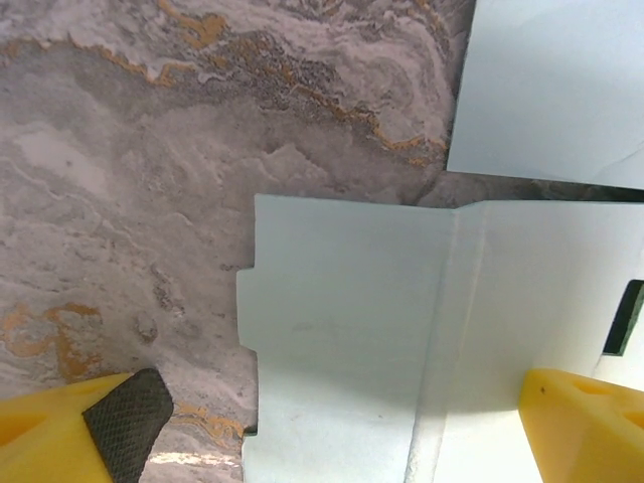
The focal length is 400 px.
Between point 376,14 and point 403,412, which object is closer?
point 376,14

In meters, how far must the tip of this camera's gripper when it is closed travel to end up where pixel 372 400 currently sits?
0.011

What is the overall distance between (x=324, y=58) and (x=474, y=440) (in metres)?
0.097

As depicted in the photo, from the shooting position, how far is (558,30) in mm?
77

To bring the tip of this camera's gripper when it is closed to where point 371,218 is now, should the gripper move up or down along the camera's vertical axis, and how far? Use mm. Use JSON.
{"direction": "up", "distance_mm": 40}

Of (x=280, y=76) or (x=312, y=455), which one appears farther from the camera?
(x=312, y=455)

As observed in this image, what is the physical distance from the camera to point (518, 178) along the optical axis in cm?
8.6

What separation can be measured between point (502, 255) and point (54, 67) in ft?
0.305

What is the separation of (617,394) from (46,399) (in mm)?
109

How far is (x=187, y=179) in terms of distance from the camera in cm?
7.8

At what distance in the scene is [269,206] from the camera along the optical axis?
81 millimetres

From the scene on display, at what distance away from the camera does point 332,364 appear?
0.301 feet

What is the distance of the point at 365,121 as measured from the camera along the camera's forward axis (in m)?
0.079

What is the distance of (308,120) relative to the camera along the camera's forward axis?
0.253 feet

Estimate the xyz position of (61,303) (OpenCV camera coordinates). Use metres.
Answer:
(-0.056, 0.013, 0.083)

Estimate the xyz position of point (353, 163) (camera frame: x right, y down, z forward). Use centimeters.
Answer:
(0.5, -1.6, 8.1)

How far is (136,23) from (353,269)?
0.061 meters

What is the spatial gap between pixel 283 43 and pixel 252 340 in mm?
62

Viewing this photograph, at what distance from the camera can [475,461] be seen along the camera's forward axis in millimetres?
103

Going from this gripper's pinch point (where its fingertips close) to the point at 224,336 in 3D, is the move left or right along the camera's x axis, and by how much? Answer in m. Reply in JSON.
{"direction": "left", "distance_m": 0.025}

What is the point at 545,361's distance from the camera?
92mm

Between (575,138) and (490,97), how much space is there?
0.022m

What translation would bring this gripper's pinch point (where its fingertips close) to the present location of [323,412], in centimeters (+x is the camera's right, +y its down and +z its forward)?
(-0.2, 0.7, 0.4)

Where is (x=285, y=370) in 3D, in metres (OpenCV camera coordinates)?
(-0.010, 0.030, 0.093)
